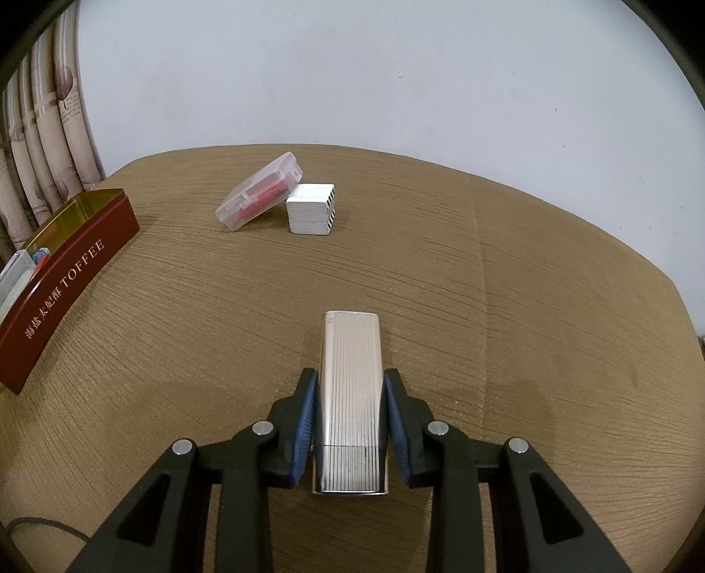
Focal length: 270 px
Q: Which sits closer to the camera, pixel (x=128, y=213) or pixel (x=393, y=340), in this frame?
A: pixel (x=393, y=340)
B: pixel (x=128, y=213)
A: A
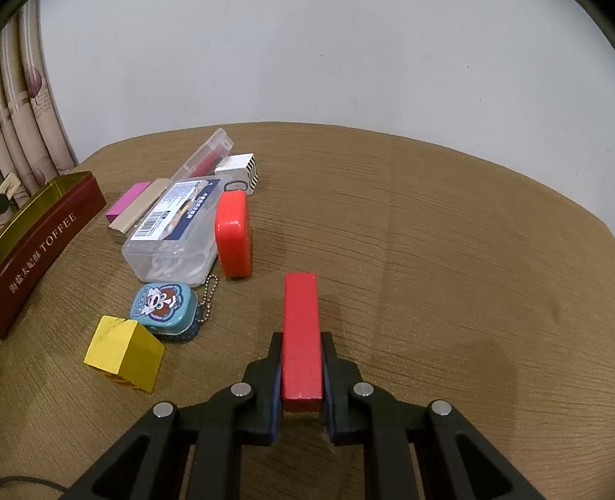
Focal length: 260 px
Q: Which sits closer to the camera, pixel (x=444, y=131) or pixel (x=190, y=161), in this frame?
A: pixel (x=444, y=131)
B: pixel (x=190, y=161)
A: B
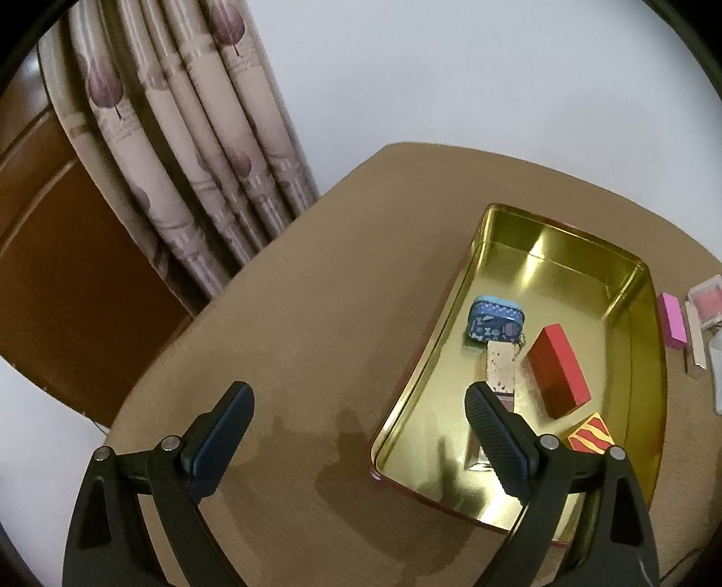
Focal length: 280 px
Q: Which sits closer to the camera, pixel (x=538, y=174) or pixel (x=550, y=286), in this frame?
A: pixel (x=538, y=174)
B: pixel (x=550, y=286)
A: B
